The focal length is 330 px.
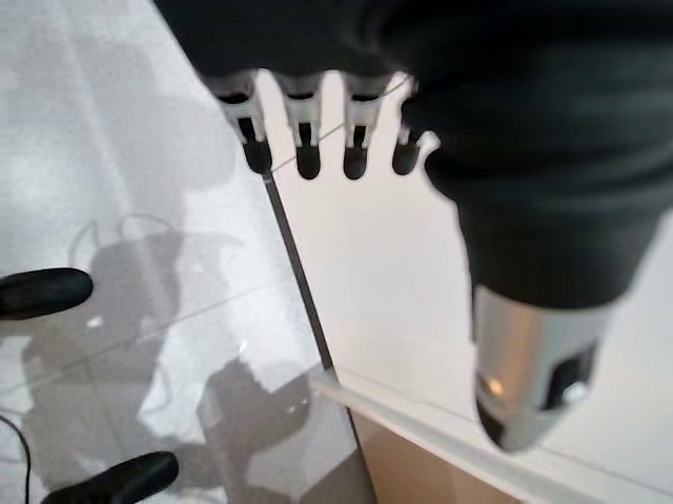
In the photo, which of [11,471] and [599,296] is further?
[11,471]

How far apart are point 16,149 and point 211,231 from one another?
30.8 cm

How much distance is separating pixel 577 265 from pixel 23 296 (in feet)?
2.11

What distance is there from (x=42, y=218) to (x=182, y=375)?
34.2 cm

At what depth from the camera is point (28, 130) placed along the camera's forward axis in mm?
516

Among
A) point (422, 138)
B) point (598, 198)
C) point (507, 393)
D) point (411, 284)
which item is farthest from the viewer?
point (411, 284)

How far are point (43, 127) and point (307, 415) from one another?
0.73 m

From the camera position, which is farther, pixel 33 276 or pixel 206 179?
pixel 206 179

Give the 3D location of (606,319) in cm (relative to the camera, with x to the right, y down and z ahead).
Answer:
(5.4, 1.0, 6.8)

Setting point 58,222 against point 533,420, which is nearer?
point 533,420

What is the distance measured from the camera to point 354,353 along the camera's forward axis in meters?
0.65

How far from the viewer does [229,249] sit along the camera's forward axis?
0.68m

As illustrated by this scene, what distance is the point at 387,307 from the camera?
1.746 feet

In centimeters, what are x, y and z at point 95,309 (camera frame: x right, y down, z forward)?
(-41.3, 6.5, 55.1)

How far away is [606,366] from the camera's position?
30.5 cm

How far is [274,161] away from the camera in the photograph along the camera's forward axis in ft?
2.27

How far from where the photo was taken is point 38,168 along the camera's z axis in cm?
52.0

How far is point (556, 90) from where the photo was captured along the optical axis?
0.05 metres

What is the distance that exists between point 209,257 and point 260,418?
13.86 inches

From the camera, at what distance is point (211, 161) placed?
67.0cm

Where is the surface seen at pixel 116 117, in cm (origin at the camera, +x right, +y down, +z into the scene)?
(-40.0, -27.1, 58.3)

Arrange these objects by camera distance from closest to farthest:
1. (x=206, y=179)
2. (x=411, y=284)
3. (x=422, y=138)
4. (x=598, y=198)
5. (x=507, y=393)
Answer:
(x=598, y=198)
(x=507, y=393)
(x=422, y=138)
(x=411, y=284)
(x=206, y=179)

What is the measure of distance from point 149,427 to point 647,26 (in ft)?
2.40
